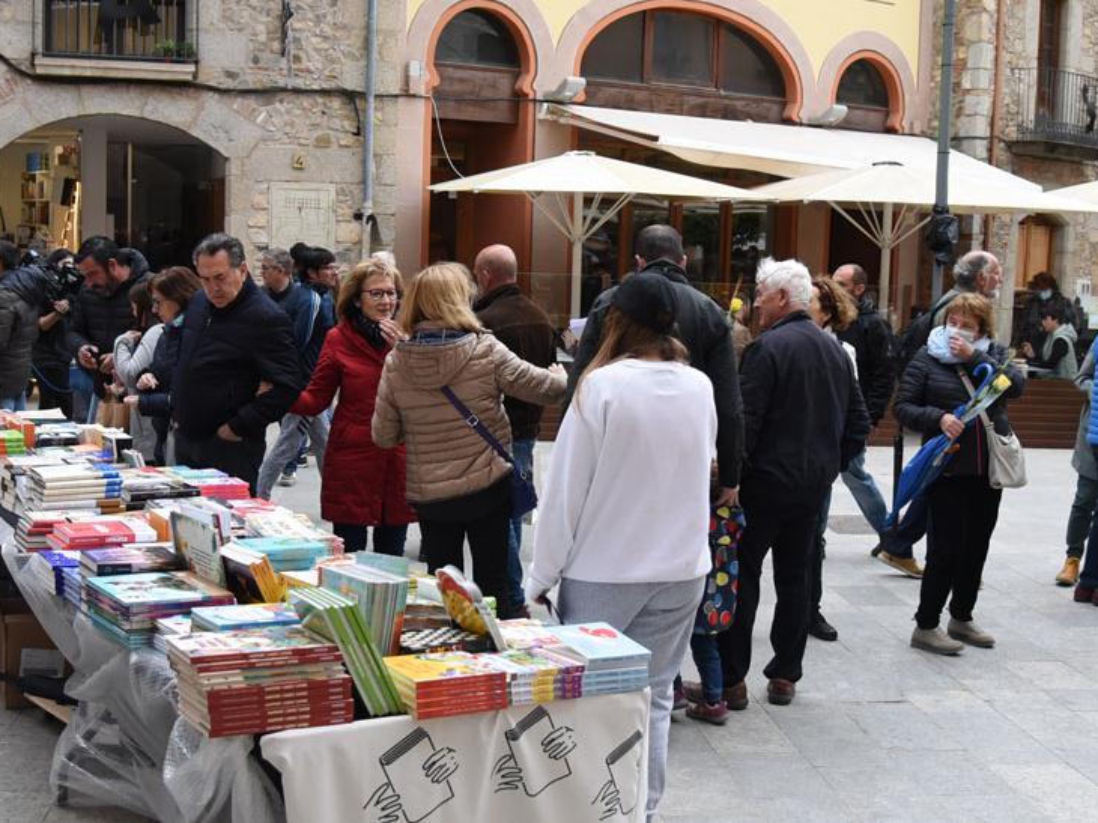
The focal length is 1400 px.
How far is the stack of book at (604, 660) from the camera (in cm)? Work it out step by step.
Opposite edges: (550, 650), (647, 650)
Physical size ~ 23.9 cm
Size in pixels = 647 - 550 = 97 px
Depth = focal length * physical size / size in pixels = 1400 * 23.9 / 97 = 344.9 cm
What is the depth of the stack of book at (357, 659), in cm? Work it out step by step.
Opposite edges: (308, 586), (400, 714)
Physical size ~ 36.5 cm
Size in pixels = sqrt((400 - 308)**2 + (714 - 586)**2) = 158 px
Depth = focal length * physical size / size in pixels = 1400 * 36.5 / 158 = 323.4 cm
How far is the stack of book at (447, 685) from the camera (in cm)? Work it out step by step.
Opposite edges: (396, 688), (509, 682)
Physical size ~ 26.4 cm
Size in pixels = sqrt((509 - 396)**2 + (688 - 682)**2) = 113 px
Depth = focal length * physical size / size in pixels = 1400 * 26.4 / 113 = 327.1 cm
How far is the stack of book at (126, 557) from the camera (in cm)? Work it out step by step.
Opposite edges: (79, 565), (182, 557)
Physical size ~ 30.3 cm
Size in pixels = sqrt((182 - 79)**2 + (565 - 557)**2) = 103 px
Depth = focal length * physical size / size in pixels = 1400 * 30.3 / 103 = 411.8 cm
